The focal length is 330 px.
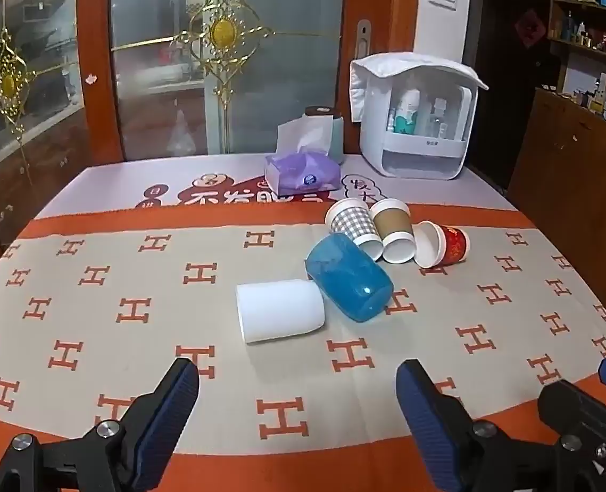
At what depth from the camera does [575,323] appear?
39.8cm

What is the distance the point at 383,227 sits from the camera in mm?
488

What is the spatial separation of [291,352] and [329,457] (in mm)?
129

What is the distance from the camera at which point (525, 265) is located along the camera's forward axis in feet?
1.70

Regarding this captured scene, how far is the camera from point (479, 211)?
2.222 feet

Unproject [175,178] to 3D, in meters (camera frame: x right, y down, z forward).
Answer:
(-0.296, -0.162, 0.714)

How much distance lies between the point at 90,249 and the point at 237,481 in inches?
17.72

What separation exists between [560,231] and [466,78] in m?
1.75

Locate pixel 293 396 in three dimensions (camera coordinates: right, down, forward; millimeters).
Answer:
(-9, 152, 308)

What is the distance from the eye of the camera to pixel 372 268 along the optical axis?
1.276 feet

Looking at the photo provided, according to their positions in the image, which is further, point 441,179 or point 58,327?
point 441,179

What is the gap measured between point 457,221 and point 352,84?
0.45 metres

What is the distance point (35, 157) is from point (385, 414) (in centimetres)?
198.6

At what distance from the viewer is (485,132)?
2456 millimetres

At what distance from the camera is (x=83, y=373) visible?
29.6 cm

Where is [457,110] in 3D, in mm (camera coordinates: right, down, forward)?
(377, -340, 691)

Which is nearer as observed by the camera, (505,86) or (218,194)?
(218,194)

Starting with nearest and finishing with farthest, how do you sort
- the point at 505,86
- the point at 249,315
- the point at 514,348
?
the point at 249,315 < the point at 514,348 < the point at 505,86

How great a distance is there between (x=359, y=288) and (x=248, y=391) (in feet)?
0.56

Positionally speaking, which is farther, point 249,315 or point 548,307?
point 548,307

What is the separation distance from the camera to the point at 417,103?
683 mm

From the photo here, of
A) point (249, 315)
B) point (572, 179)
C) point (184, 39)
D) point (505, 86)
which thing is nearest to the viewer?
point (249, 315)

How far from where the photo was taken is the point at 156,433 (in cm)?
7.2
